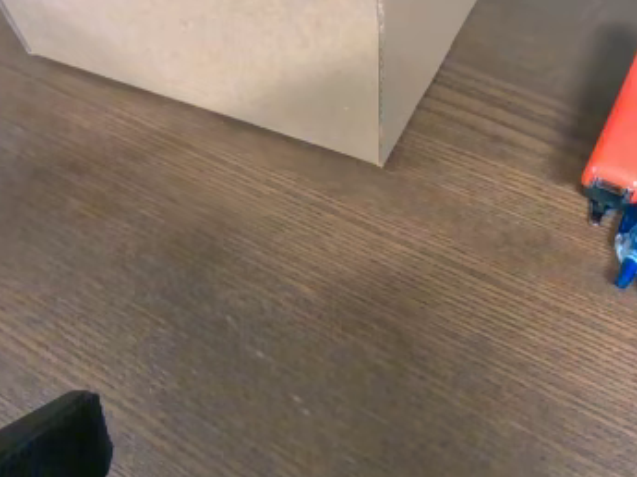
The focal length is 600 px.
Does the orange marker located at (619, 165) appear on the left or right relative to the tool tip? right
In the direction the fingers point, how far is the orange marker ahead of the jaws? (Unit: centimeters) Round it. 14
